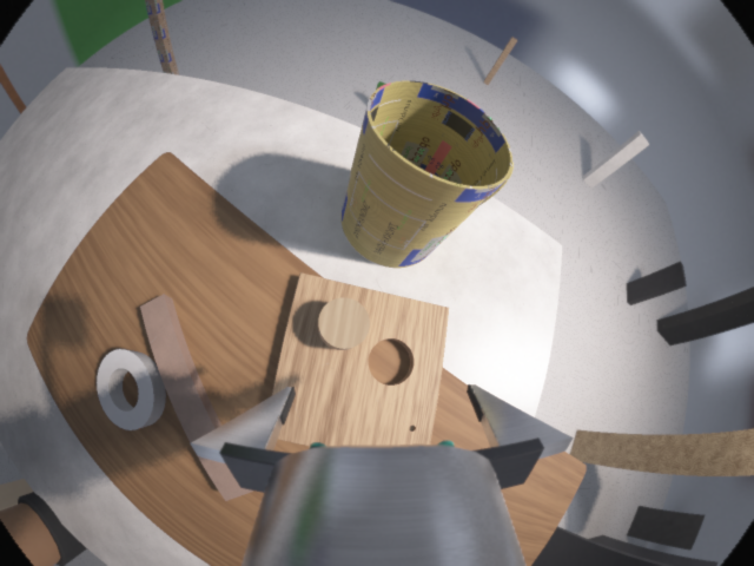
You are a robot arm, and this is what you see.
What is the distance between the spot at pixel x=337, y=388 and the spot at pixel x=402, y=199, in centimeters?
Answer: 12.9 cm
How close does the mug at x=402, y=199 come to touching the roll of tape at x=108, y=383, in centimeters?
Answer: 18.6 cm
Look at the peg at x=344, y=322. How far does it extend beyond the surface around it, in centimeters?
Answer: 1.9 cm
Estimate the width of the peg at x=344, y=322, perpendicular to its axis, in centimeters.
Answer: 3.3 cm
